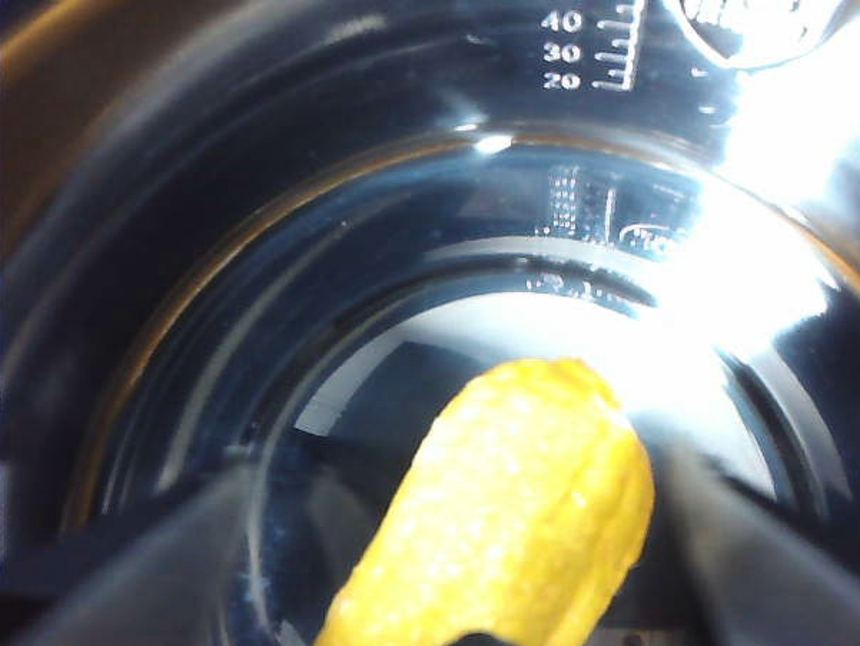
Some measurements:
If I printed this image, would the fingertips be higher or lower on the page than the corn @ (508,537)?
higher
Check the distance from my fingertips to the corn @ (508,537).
approximately 1.7 inches
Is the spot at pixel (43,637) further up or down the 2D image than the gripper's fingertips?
down
